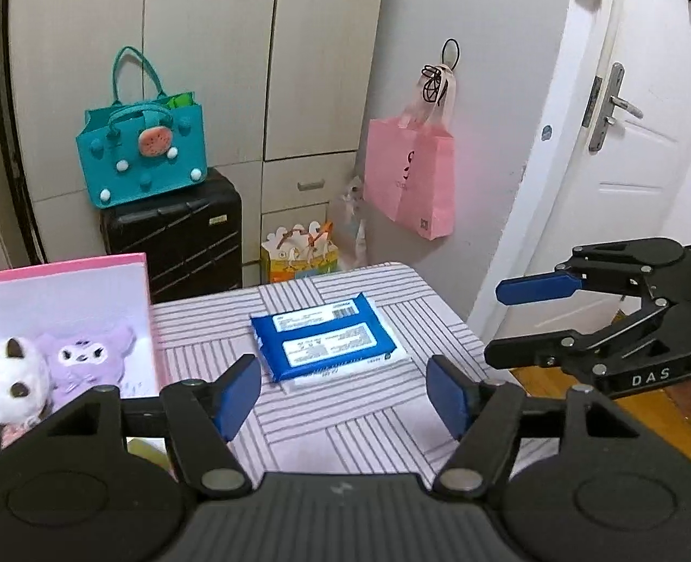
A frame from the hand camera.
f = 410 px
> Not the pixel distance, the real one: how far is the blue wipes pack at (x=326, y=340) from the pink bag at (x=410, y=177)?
Roughly 74.2 centimeters.
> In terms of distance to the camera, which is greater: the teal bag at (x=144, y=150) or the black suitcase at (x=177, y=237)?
The black suitcase.
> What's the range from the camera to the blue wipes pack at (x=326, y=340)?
Roughly 41.1 centimeters.
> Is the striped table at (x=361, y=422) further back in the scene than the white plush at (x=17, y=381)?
Yes.
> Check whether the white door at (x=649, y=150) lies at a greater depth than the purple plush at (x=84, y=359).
Yes.
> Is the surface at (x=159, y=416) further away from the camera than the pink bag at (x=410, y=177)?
No.
